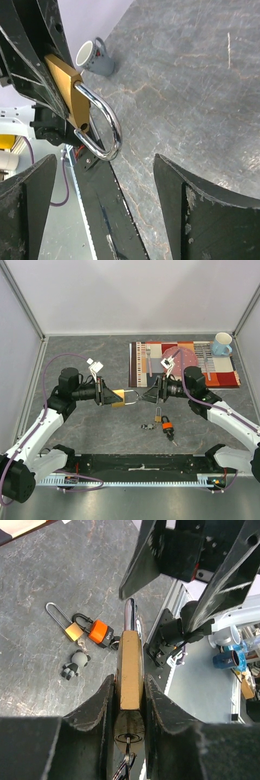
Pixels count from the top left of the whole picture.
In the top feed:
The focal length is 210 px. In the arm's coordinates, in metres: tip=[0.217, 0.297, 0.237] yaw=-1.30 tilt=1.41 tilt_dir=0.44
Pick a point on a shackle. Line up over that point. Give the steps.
Shackle: at (104, 127)
Going straight down, the gripper lands at: (222, 197)
Gap right in the image ≈ -0.237 m
Gap up in the image ≈ 0.201 m
Image right, in the arm's axes = (cos(yaw), sin(yaw)) = (cos(-1.30), sin(-1.30)) = (0.267, -0.964)
Image up, in the arm's axes = (-sin(yaw), cos(yaw)) = (0.964, 0.267)
Move = gap right * image right + gap up * image up = -0.237 * (0.267, -0.964) + 0.201 * (0.964, 0.267) = (0.130, 0.282) m
Goal = tip + move = (0.217, 0.297) + (0.130, 0.282) = (0.347, 0.579) m
Distance to move = sqrt(0.130^2 + 0.282^2) = 0.311 m
Lined up already (within 0.02 m)? 0.311 >= 0.02, so no
